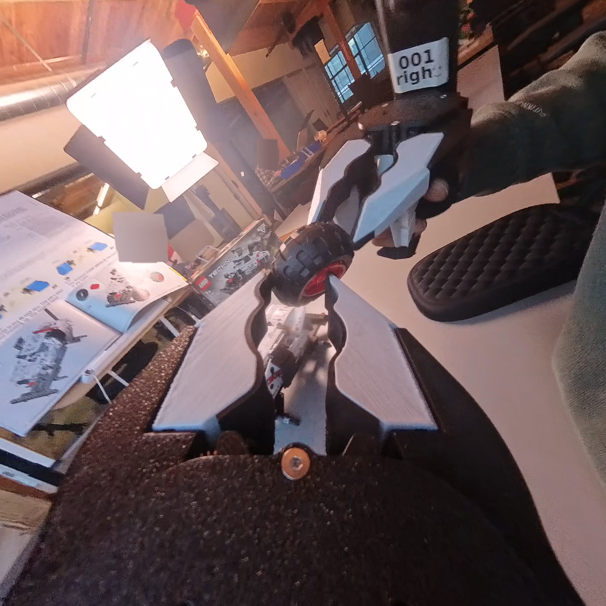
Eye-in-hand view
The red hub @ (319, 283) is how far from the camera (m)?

0.14

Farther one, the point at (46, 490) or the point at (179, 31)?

point at (179, 31)

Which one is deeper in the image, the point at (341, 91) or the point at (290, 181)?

point at (341, 91)

